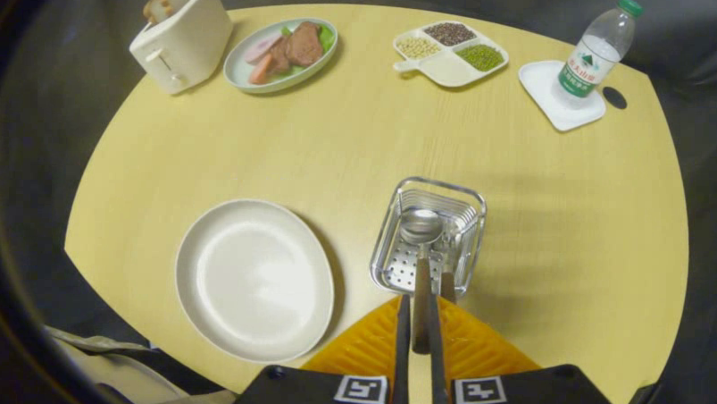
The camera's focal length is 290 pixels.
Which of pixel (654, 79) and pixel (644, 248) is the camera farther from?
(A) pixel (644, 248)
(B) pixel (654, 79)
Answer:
B
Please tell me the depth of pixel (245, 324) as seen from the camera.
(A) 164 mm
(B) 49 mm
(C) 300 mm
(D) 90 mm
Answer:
C
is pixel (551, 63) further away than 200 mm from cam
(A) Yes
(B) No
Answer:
A
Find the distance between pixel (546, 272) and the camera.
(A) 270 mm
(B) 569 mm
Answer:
A
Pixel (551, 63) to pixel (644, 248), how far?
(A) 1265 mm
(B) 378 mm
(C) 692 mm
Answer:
B
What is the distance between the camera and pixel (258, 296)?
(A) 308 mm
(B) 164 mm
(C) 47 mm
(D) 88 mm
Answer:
A
